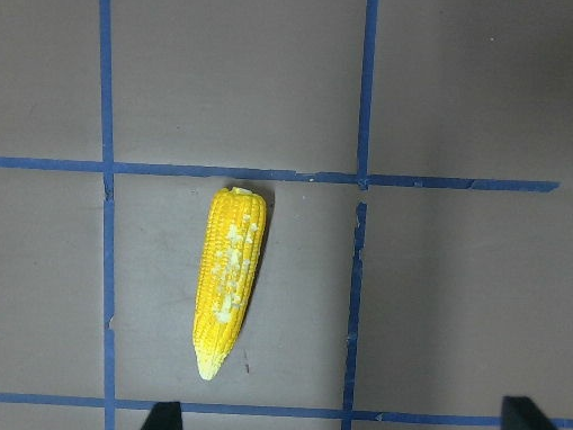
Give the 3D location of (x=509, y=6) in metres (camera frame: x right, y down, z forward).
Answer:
(0.197, -0.185, 0.461)

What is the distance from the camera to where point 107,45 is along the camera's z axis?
476 millimetres

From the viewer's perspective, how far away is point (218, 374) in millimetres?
519

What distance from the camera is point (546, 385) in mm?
511

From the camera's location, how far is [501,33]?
0.464 m

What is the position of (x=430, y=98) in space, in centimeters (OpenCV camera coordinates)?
(13.1, -10.6, 47.4)

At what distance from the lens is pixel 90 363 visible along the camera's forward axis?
0.520m

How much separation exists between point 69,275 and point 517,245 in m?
0.430

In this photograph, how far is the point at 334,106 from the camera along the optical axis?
478 millimetres

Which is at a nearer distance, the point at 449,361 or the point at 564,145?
the point at 564,145

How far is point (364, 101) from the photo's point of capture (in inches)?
18.77

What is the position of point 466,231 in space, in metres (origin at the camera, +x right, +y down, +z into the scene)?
(0.170, 0.015, 0.491)

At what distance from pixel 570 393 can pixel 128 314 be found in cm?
44.5

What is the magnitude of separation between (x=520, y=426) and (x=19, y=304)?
0.501 metres

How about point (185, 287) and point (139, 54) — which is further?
point (185, 287)

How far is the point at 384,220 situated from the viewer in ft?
1.613

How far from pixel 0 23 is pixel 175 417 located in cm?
46.5

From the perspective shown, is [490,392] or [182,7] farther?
[490,392]

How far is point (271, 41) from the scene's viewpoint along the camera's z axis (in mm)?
471

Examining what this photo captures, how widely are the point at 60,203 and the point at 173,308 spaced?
5.78 inches

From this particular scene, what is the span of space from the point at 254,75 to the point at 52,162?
20.5 centimetres
